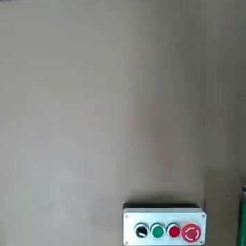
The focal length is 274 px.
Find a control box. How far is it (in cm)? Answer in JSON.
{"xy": [164, 224], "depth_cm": 55.8}
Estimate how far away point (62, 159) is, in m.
0.605
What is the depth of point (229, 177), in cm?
61.5
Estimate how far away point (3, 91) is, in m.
0.581
